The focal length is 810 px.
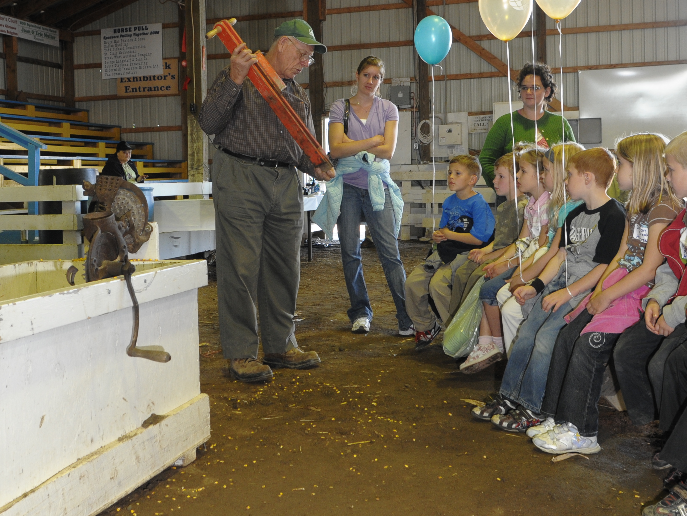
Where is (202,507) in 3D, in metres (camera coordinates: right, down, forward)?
(-0.39, 0.67, 2.20)

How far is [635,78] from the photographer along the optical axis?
13332 mm

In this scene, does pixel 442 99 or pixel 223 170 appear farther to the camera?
pixel 442 99

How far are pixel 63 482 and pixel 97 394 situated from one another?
0.24 meters

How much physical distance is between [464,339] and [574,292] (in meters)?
0.83

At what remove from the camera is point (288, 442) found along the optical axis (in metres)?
2.74

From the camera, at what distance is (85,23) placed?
16.2m

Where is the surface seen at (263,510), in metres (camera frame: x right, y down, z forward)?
(-0.22, 0.67, 2.18)

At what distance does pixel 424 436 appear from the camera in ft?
9.33

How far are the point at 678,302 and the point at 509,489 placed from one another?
2.49ft

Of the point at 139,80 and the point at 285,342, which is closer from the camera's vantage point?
the point at 285,342

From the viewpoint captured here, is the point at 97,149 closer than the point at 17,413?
No

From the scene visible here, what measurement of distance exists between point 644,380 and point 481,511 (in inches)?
30.4

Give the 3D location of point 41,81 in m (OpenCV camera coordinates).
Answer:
(-6.29, -3.67, 16.13)

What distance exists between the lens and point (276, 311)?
3772mm

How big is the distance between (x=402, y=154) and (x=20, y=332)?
41.3 feet

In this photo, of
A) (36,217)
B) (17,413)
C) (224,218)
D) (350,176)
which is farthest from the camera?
(36,217)

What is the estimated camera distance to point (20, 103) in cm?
1475

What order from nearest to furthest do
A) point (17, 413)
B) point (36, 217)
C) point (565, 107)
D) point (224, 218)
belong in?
point (17, 413) → point (224, 218) → point (36, 217) → point (565, 107)

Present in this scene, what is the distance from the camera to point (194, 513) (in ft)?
7.07

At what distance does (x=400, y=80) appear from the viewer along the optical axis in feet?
46.3

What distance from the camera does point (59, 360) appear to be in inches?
74.8

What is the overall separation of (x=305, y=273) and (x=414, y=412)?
4.56 meters
